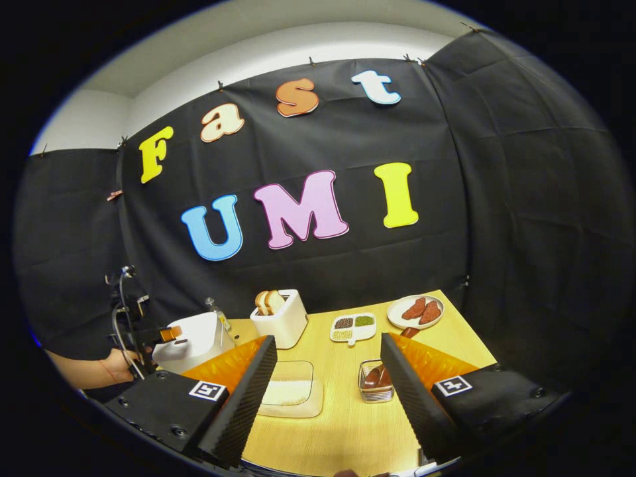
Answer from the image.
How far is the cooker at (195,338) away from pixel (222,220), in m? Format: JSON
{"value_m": 0.589}

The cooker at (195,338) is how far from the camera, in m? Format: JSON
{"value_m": 0.518}

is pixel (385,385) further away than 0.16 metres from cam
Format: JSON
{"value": true}

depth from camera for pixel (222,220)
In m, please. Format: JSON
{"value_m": 0.902}

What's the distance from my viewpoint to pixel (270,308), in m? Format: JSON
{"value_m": 0.643}

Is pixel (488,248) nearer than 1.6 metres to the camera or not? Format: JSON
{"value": true}

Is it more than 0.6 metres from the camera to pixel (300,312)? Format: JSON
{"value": true}

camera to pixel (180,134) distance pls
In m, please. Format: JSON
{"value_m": 0.823}

